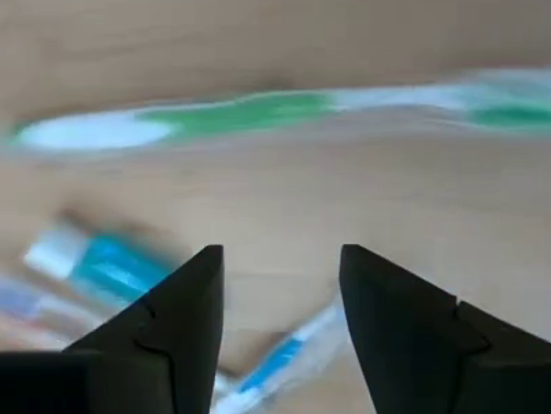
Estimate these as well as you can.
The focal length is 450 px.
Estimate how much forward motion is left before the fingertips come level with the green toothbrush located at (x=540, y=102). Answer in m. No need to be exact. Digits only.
0.03
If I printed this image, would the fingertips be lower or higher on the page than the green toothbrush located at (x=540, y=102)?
lower
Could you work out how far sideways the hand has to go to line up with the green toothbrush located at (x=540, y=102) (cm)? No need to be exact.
right: 8
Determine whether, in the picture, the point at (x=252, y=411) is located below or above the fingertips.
below
